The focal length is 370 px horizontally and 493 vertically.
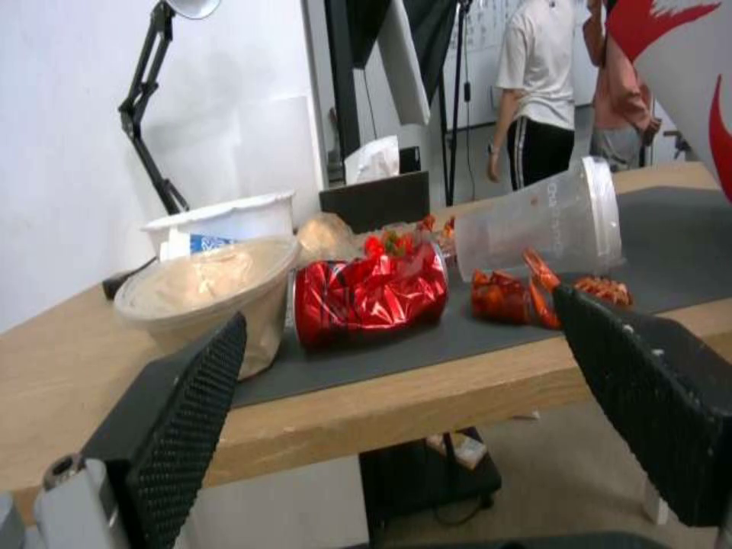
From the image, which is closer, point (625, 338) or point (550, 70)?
point (625, 338)

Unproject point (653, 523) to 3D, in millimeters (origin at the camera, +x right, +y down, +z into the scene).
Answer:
(794, 508, 1028)

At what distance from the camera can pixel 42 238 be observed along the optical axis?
795mm

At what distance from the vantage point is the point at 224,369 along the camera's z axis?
10.7 cm

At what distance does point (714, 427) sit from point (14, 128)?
1.07 m

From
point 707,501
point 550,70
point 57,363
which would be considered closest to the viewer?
point 707,501

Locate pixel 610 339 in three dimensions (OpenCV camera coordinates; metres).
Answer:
(0.063, 0.012, 0.096)

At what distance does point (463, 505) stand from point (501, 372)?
1.08m

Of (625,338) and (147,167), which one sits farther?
(147,167)

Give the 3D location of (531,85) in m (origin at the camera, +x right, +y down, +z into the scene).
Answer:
(0.887, -0.787, 2.003)

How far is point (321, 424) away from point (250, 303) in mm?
76

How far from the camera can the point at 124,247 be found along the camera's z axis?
2.697 feet

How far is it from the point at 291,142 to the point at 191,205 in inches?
9.72

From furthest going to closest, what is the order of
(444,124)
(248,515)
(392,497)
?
(444,124), (392,497), (248,515)

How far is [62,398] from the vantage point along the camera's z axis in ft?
1.06

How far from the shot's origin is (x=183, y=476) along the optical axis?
0.283 ft

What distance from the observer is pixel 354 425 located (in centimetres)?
23.5

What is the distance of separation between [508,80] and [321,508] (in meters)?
1.85

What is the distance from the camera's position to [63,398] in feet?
1.06

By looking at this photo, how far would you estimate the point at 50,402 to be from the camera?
0.32 metres

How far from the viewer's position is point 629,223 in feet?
1.62

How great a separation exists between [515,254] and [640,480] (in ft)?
3.83
